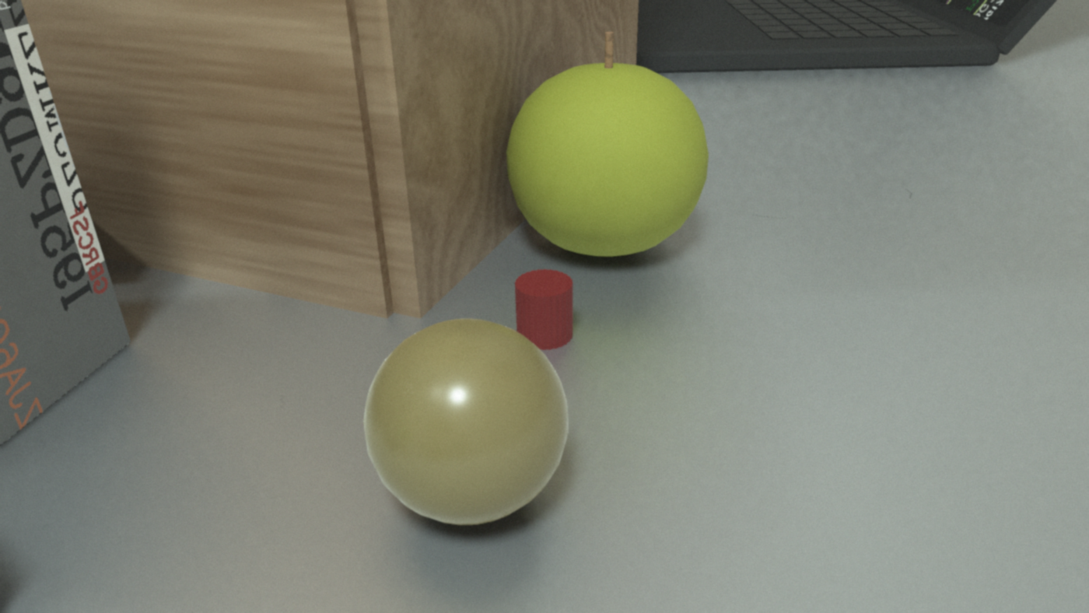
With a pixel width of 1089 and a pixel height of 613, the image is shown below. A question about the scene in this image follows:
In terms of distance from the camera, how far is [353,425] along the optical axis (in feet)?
0.629

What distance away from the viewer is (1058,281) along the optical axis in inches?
9.69

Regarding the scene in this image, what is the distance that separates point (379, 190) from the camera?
0.218 metres

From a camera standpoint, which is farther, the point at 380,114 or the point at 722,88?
the point at 722,88

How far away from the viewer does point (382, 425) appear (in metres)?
0.146

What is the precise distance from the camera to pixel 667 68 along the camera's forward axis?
465 mm

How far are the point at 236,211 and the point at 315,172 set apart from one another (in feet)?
0.115

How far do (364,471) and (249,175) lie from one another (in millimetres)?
99

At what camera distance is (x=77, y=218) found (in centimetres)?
20.1

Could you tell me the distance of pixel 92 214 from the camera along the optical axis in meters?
0.263

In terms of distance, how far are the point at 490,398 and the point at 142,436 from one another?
0.097 metres

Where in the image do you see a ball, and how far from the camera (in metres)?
(466, 422), 0.141 metres

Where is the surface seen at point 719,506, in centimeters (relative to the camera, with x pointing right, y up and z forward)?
(3.6, -4.1, 16.6)

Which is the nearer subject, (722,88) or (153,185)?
(153,185)

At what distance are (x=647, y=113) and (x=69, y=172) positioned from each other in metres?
0.150

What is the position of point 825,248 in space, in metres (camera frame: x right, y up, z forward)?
(0.093, 0.019, 0.268)

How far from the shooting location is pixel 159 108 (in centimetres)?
23.0

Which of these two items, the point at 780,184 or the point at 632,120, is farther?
the point at 780,184
